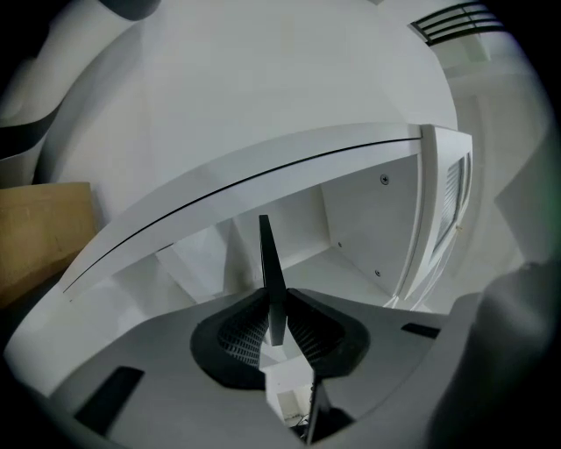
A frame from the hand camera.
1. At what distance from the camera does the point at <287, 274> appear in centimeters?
Approximately 34.7cm
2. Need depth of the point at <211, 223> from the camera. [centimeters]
Approximately 7.4cm
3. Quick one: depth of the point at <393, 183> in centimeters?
Approximately 13.4cm
